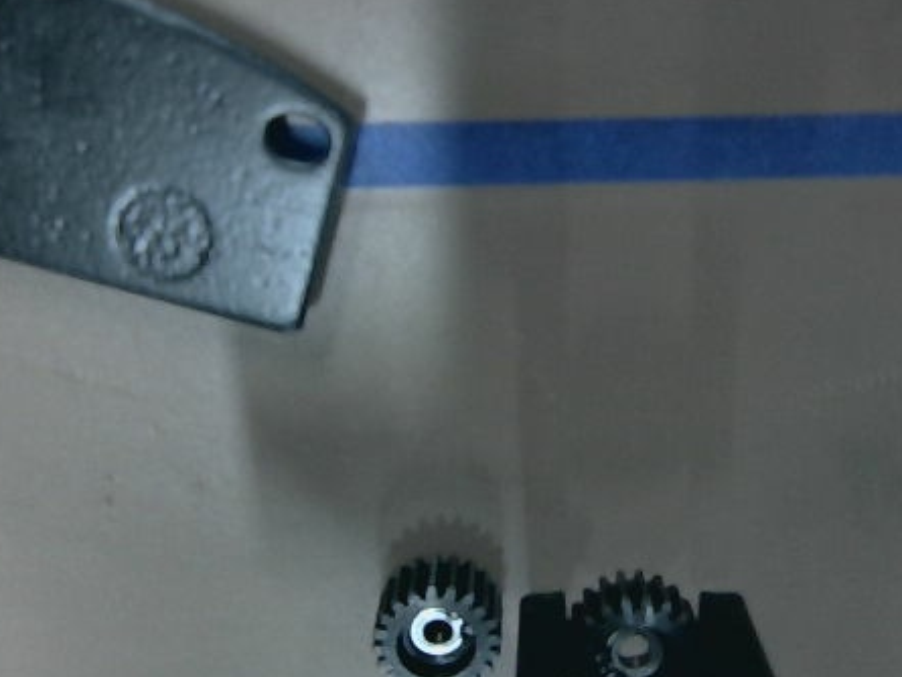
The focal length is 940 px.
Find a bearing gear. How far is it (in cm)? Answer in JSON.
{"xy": [438, 611], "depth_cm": 15.9}
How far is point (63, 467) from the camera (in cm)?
15.2
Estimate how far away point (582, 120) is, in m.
0.143
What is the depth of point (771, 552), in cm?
16.8
